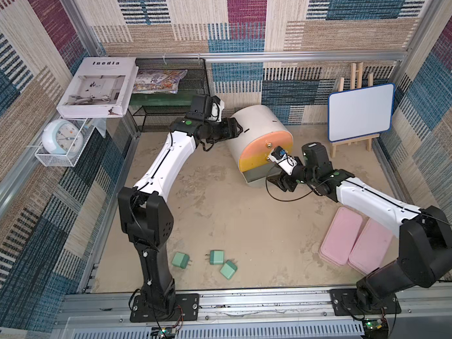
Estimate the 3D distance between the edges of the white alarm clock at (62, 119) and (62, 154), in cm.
9.5
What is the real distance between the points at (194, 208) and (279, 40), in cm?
72.0
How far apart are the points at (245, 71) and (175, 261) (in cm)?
77.4
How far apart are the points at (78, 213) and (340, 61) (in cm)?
113.2
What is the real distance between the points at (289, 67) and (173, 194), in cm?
70.6
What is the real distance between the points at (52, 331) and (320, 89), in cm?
127.3
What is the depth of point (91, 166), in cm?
92.2
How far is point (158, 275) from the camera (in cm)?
59.6
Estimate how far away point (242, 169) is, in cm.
94.4
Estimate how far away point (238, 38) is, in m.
0.918
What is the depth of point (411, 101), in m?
0.973
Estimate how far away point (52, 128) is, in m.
0.639
